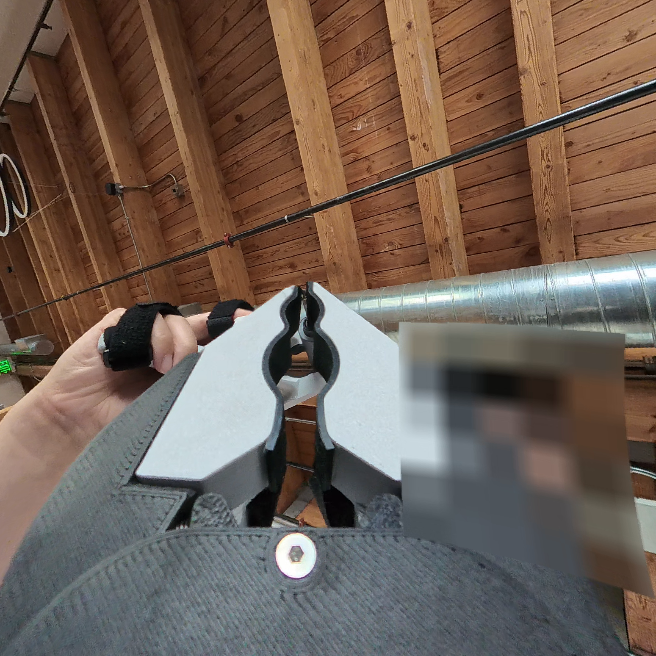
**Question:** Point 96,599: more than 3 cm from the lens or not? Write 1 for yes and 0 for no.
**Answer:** 1

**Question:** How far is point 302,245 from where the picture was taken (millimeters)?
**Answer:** Roughly 2777 mm.

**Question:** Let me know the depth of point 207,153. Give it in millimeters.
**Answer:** Estimated at 2888 mm.

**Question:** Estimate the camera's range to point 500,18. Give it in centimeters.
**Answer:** Somewhere near 172.1 cm.

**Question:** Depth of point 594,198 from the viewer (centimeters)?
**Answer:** Maybe 175.8 cm.

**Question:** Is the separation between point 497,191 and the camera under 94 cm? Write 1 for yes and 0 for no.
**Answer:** 0

